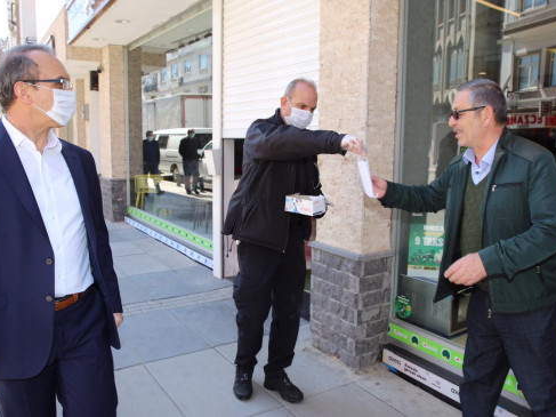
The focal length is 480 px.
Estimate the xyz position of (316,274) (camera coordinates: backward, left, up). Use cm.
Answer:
(-411, -33, -57)

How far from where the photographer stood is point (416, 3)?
369cm

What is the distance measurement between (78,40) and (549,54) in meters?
8.54

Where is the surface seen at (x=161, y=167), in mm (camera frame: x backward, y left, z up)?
(-10011, 2408, 851)

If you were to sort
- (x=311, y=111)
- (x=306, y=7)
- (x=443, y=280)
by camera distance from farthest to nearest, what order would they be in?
1. (x=306, y=7)
2. (x=311, y=111)
3. (x=443, y=280)

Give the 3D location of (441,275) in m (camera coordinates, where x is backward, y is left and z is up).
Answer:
(-2.61, -0.89, -0.37)

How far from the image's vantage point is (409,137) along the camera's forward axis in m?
3.83

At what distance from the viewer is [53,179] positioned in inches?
80.4

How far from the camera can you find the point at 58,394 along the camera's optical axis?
206 cm

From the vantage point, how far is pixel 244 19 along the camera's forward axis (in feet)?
18.4

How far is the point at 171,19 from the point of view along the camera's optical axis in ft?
27.0

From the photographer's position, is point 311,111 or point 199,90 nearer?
point 311,111

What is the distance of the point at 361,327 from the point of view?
12.3 ft

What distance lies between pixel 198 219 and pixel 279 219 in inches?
197

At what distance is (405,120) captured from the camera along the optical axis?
149 inches

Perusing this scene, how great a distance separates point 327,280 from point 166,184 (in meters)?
6.37

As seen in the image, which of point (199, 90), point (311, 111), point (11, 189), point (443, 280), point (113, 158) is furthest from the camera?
point (113, 158)

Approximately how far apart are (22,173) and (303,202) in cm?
155

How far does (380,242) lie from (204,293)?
109 inches

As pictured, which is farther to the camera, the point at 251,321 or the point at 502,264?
the point at 251,321

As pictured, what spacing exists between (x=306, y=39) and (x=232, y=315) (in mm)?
2881

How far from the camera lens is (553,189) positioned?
2083 mm

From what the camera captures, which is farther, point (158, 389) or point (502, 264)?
point (158, 389)
